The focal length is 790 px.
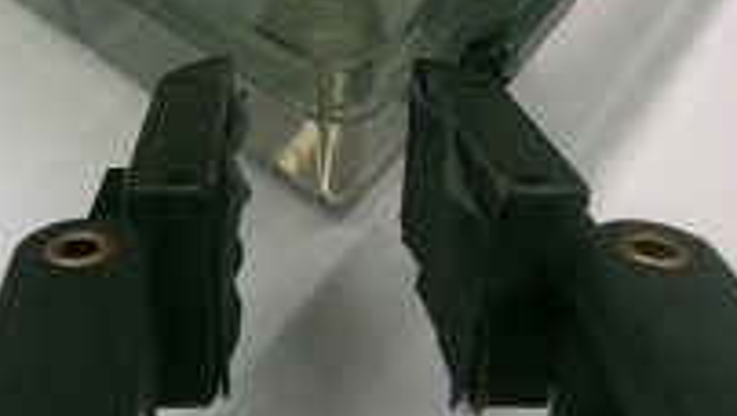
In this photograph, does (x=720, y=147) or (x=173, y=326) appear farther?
(x=720, y=147)

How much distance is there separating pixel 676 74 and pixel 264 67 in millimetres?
87

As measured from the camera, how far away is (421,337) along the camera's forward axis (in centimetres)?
12.3

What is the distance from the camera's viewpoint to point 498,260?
8.0 cm

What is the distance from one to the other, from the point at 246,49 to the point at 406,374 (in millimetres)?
54

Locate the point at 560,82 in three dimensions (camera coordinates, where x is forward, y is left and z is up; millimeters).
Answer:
(149, -35, 23)

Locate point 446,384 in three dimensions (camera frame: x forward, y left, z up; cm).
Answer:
(12.0, -1.1, -2.6)

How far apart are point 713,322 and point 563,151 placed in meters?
0.076

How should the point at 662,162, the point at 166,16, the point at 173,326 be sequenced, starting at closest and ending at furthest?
the point at 173,326
the point at 166,16
the point at 662,162

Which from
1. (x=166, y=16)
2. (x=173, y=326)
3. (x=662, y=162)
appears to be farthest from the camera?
(x=662, y=162)

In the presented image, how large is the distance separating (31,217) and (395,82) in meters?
0.070

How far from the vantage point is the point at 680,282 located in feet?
0.237

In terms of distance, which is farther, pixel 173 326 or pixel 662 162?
pixel 662 162

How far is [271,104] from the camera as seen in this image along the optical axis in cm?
10.4

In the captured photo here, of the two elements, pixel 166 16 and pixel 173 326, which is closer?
pixel 173 326

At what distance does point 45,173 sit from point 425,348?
7.2cm

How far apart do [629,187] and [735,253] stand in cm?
1.8

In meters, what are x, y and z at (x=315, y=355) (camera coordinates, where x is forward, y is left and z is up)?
(0.121, 0.008, -0.022)

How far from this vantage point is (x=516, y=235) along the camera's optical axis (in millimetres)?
78

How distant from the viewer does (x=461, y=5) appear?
0.346ft

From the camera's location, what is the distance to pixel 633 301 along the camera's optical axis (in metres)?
0.070

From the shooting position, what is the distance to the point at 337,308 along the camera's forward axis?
4.92 inches

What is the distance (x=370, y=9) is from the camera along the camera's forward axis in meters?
0.087
